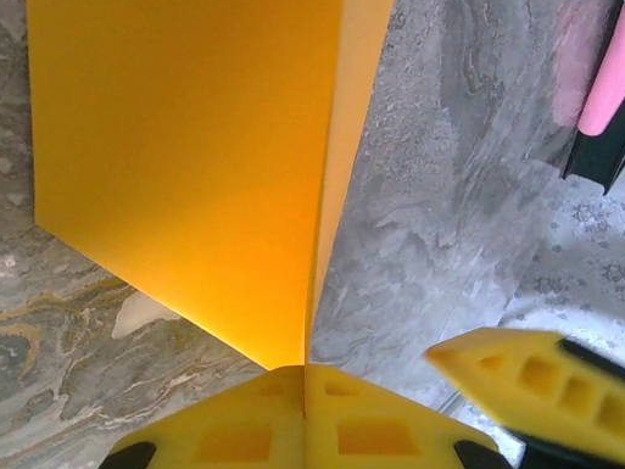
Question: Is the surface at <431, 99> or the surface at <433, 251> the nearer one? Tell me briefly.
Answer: Looks like the surface at <431, 99>.

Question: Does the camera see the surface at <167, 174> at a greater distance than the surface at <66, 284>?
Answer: No.

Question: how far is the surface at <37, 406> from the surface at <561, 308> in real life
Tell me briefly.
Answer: Just about 67.9 cm.

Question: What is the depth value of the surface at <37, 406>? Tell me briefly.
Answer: Estimated at 10.7 cm.

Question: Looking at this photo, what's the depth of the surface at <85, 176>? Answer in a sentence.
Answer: I'd say 7.7 cm.

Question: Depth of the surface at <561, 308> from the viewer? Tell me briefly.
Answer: Close to 65.5 cm.

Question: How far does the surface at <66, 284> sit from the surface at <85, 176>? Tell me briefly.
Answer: Straight line: 3.2 cm.

